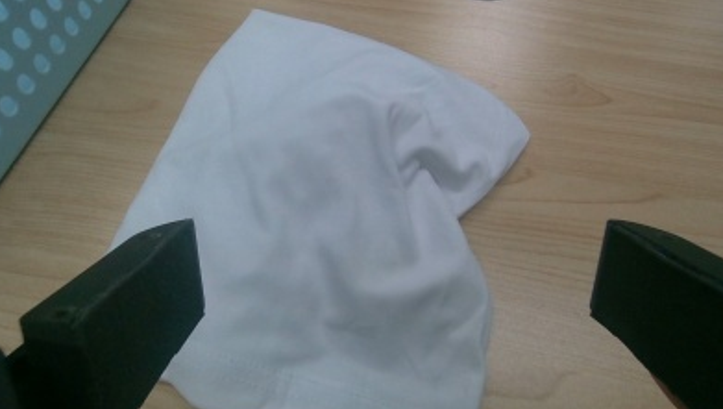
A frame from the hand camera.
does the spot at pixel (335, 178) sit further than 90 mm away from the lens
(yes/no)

Yes

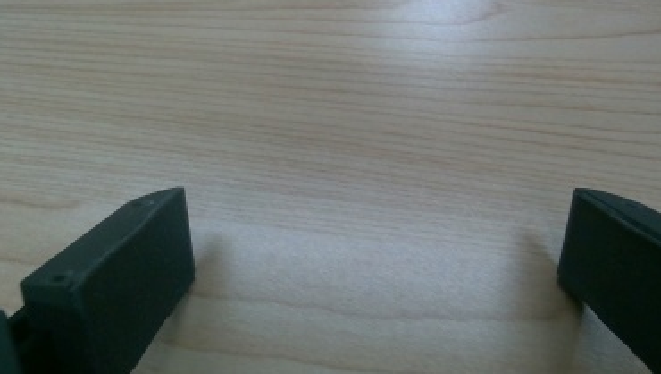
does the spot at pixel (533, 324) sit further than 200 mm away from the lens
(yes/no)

No

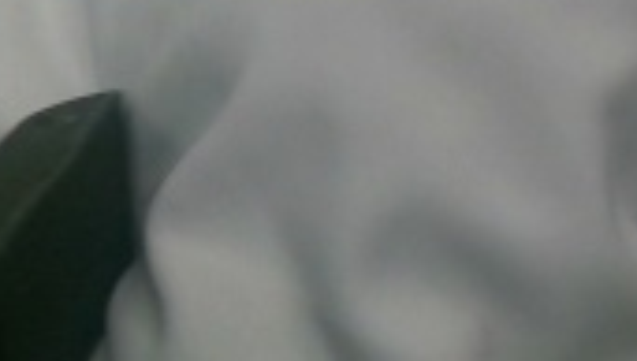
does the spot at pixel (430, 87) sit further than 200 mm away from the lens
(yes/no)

No

